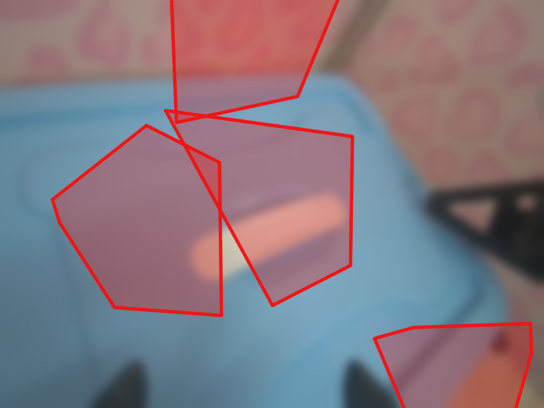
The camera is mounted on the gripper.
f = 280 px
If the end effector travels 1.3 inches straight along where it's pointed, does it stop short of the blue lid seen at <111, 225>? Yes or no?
yes
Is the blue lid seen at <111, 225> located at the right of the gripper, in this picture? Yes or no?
no
